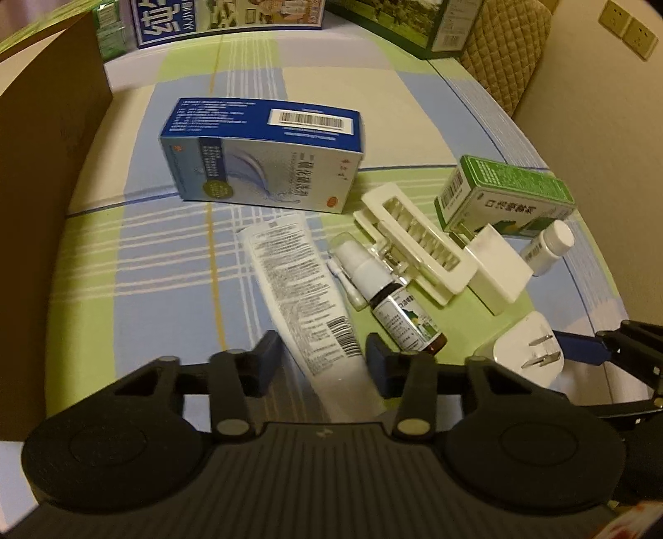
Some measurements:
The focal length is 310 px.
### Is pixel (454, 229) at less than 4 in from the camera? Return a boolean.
False

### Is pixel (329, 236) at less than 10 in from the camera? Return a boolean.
True

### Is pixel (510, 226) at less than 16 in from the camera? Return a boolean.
True

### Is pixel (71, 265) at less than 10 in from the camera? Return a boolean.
True

